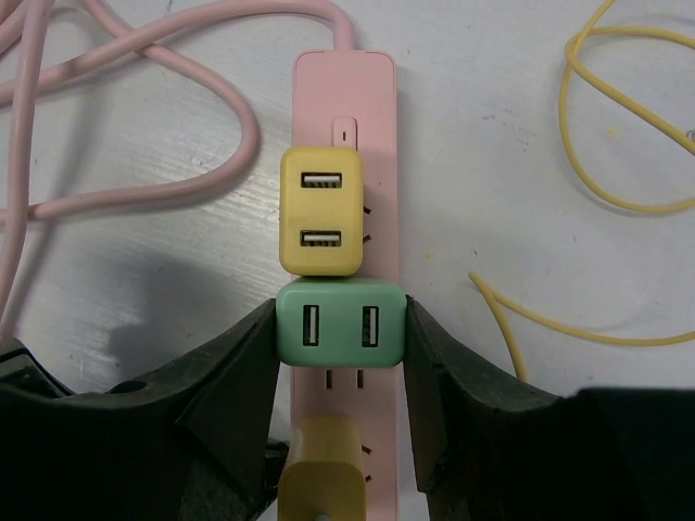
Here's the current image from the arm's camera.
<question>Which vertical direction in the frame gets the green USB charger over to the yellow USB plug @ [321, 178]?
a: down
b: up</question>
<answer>b</answer>
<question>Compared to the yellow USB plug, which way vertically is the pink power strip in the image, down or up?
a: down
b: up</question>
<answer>b</answer>
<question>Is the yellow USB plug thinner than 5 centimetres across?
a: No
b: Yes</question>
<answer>b</answer>
